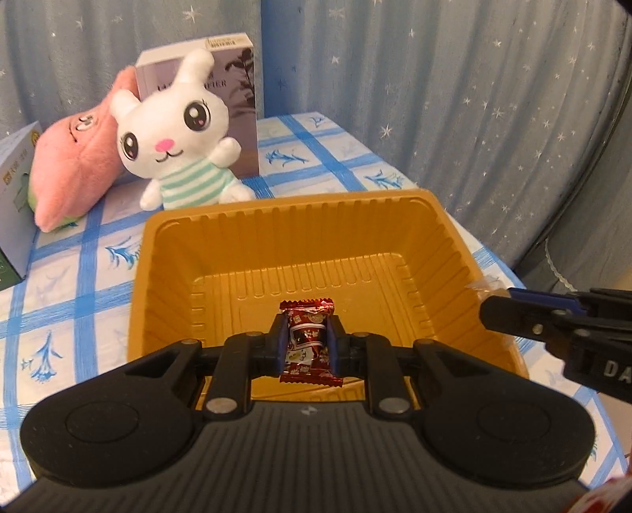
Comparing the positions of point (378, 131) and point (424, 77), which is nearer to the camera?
point (424, 77)

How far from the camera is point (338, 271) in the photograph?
0.29m

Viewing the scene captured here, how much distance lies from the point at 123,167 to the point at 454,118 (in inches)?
28.24

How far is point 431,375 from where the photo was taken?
0.238 ft

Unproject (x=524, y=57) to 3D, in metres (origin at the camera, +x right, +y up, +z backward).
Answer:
(0.565, 0.505, -0.488)

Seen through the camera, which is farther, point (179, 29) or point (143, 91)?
point (179, 29)

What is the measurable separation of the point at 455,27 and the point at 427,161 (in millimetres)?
334

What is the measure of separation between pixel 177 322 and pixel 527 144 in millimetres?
1063

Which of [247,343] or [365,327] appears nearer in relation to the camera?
[247,343]

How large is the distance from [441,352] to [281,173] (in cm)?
35.5

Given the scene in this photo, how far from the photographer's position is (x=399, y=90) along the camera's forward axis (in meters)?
0.55

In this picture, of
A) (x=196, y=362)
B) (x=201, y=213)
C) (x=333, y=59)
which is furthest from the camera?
(x=333, y=59)

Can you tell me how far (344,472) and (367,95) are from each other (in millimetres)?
619

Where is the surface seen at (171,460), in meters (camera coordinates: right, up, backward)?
(-0.026, -0.040, -0.040)

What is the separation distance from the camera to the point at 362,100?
545 mm

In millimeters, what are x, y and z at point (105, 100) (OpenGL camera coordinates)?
(-249, 184, -263)

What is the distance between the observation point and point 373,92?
1.760ft

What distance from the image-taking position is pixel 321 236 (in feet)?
0.90

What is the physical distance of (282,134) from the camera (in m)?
0.48

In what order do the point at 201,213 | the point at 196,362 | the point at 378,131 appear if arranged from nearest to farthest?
the point at 196,362, the point at 201,213, the point at 378,131

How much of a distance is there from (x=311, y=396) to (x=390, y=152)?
605 millimetres

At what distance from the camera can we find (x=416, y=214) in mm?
278

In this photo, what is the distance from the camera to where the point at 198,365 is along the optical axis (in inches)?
3.41
